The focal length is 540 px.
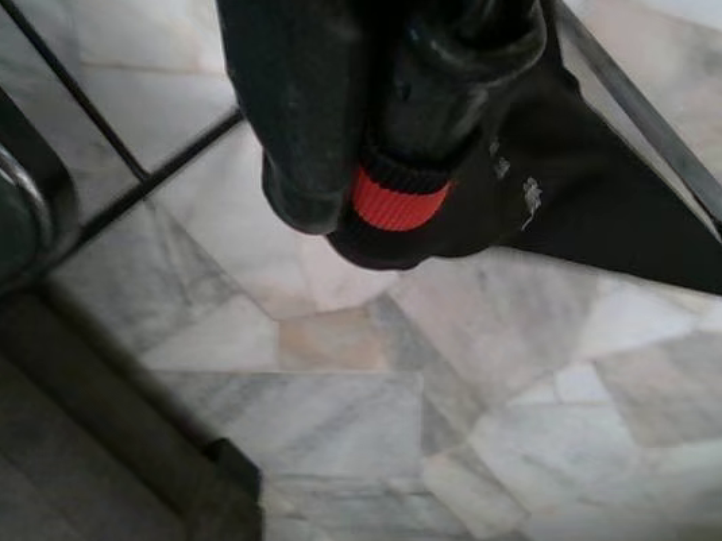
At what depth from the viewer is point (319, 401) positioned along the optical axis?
926mm

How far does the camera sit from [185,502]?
81.0 centimetres

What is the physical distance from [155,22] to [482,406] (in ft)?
2.441

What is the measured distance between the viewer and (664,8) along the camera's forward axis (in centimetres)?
59.0

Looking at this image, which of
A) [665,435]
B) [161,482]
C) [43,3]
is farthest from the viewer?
[665,435]

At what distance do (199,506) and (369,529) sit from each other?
0.403 meters

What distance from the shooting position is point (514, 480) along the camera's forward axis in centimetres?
98.9

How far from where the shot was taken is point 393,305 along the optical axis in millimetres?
825

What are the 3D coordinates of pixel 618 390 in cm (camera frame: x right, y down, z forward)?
(40.9, 19.0, 87.5)

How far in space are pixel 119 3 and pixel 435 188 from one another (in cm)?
69.1

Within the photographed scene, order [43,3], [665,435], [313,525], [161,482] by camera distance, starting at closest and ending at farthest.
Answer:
[43,3] → [161,482] → [665,435] → [313,525]

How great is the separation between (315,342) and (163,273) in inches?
10.20

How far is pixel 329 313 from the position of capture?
0.840 meters

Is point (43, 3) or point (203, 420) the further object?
point (203, 420)

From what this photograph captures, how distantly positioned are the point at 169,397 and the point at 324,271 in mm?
387

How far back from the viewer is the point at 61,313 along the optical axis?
867 millimetres

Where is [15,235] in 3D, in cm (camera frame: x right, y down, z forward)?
(-22.9, -2.3, 34.6)

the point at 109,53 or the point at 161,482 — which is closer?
the point at 109,53

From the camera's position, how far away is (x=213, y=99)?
0.673 m

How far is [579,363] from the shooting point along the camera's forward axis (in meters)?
0.856

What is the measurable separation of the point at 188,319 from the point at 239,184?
256 mm

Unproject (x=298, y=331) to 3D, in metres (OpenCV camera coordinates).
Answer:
(-0.099, 0.095, 0.859)
